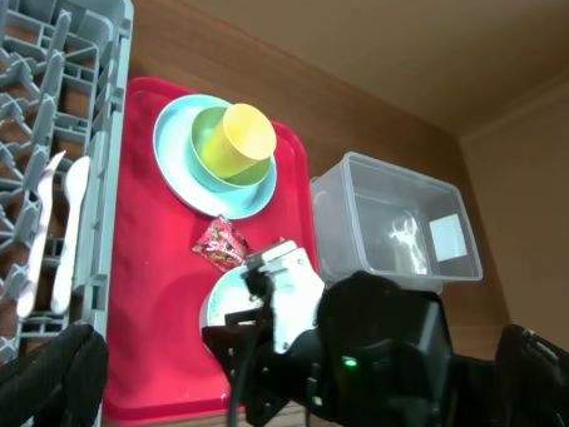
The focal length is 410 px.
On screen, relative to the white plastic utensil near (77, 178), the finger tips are lower.
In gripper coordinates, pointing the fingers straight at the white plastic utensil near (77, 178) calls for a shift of 22.0 cm to the left and 8.1 cm down.
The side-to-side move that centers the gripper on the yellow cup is 7.1 cm to the left.
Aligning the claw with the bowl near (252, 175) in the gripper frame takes 6.4 cm to the left and 13.1 cm down.
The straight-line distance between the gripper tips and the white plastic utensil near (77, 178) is 37.7 cm.
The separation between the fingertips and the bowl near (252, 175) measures 44.8 cm.
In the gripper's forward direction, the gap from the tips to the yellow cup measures 39.2 cm.
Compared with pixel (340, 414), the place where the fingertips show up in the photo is higher.
